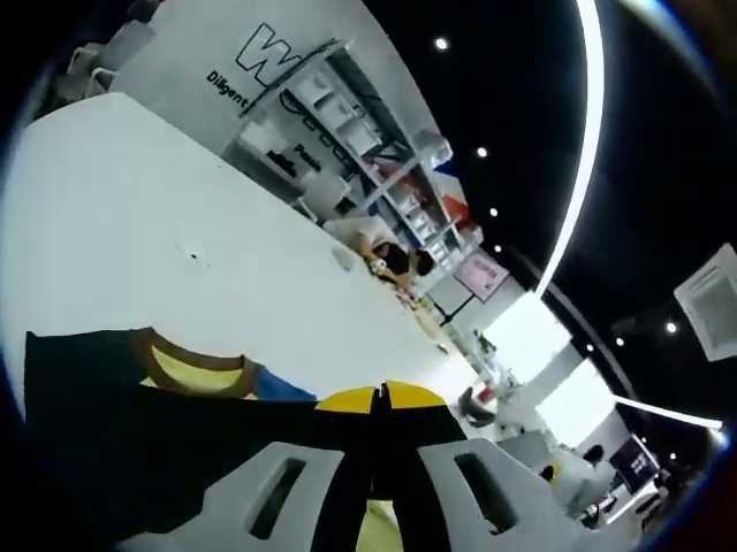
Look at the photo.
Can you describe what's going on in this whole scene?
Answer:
A gripper with pale grey and black parts and yellow tips is held over a long white table where a dark shirt is lying. The wide, tilted view shows a room with shelves, chairs, lettering on the wall and a black ceiling with bright lights. A few people can be seen farther away in the room.
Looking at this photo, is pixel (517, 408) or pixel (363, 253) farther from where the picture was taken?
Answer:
pixel (517, 408)
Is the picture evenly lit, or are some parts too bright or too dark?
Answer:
The lighting is uneven, with glaring bright panels and light strips against a very dark ceiling.
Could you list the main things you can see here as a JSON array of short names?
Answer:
["white table", "dark shirt", "gripper", "shelves", "chairs", "people", "pink sign", "ceiling lights", "wall lettering"]
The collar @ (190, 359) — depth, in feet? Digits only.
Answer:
0.6
